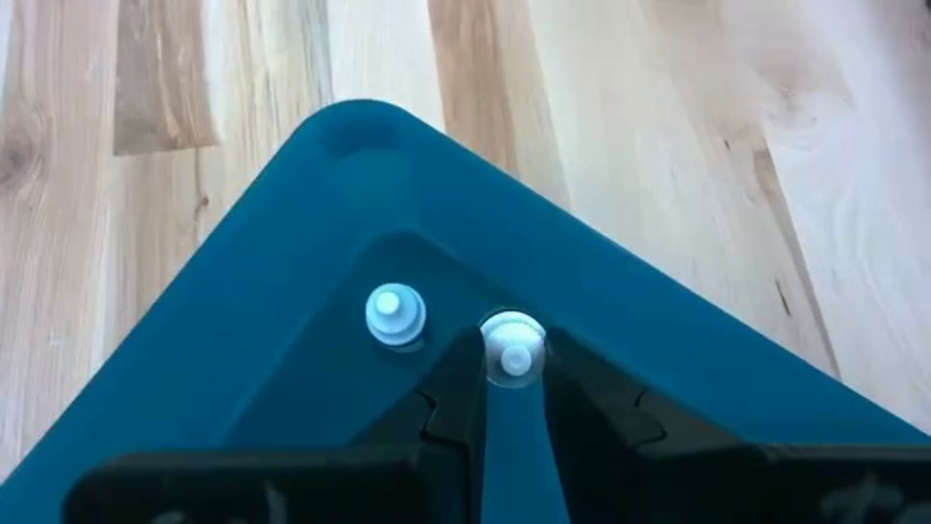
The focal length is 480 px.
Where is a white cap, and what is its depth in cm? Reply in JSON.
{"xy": [396, 307], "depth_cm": 12.4}
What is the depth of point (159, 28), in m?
0.199
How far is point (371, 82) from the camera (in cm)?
19.6
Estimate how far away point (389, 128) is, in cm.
12.4
